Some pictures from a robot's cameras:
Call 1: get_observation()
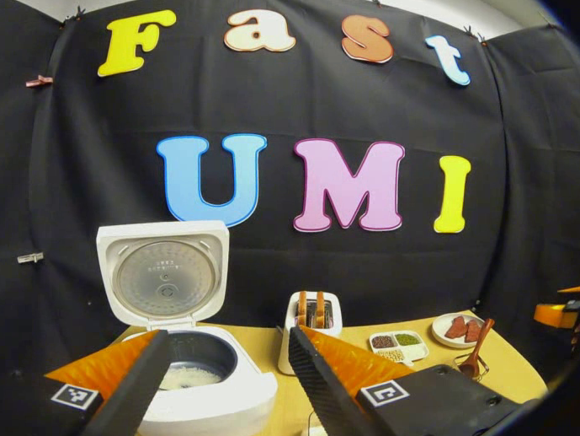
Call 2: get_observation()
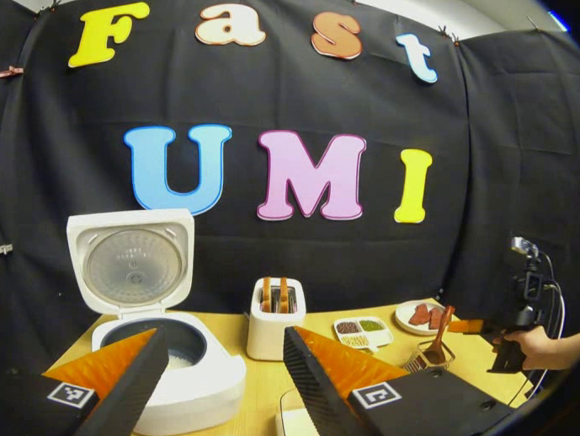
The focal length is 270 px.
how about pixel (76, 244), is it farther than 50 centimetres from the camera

no

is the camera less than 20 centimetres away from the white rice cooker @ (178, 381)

no

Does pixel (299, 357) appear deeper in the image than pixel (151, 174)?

no

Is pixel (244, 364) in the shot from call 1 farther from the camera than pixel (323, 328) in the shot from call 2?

no

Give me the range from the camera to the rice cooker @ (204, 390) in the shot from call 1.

28.3 centimetres

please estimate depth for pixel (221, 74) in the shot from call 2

69.9 centimetres

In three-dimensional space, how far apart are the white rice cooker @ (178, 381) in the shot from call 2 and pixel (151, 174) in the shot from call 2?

63.0 centimetres

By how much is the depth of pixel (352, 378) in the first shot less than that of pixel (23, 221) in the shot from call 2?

49.0 centimetres

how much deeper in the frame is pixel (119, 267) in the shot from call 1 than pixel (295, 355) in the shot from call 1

25.0 centimetres

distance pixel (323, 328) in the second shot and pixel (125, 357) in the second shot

73.1 centimetres

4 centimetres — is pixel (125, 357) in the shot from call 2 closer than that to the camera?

no

